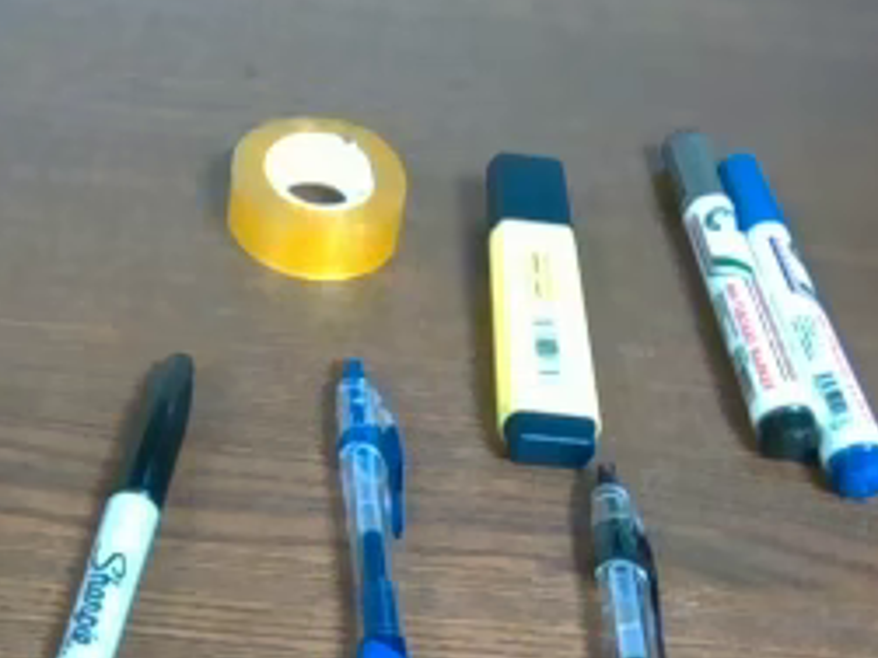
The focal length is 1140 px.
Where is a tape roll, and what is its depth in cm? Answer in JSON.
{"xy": [320, 183], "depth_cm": 34.6}
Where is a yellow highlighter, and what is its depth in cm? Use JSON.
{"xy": [543, 365], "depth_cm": 29.9}
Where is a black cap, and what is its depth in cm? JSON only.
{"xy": [162, 414], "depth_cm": 28.2}
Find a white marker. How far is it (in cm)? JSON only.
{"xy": [134, 512], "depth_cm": 25.9}
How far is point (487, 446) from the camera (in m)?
0.299
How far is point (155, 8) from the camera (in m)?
0.432
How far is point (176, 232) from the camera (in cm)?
34.4
